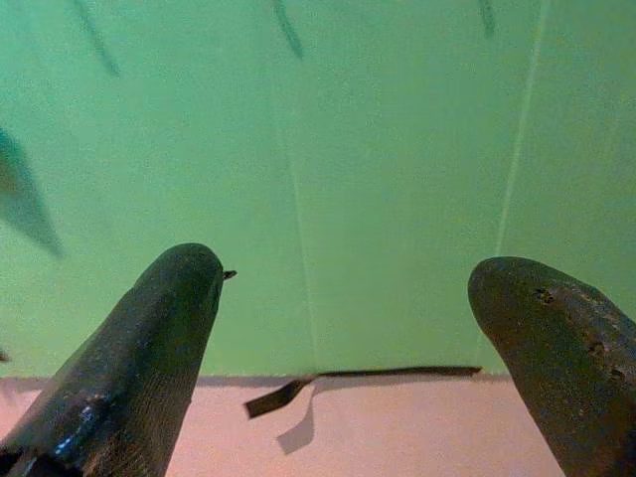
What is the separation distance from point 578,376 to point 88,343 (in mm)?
79

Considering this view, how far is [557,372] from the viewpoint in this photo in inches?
2.80

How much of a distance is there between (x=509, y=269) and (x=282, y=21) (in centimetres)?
16.7

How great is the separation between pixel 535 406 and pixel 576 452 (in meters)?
0.011

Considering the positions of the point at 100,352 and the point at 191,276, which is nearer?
the point at 100,352

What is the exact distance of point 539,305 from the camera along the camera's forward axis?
0.075 meters

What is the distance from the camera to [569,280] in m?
0.076

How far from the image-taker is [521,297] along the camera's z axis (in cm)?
8.0

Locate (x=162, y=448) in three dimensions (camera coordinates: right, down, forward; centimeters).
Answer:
(-2.6, 3.6, 6.7)

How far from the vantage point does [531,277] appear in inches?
3.15

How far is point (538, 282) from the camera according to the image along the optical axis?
7.8 centimetres

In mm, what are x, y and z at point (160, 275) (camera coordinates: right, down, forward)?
(-31, 8, 78)

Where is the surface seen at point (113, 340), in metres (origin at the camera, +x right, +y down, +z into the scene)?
(-0.031, 0.016, 0.061)

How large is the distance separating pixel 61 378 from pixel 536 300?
0.264 ft

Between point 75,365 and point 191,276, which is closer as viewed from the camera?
point 75,365

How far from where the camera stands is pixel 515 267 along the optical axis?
0.085m

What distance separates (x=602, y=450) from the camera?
63mm

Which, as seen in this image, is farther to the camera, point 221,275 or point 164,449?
point 221,275

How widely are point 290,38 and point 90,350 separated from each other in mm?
181

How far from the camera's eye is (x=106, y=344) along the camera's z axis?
0.199 ft

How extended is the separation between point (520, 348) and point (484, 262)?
0.070ft
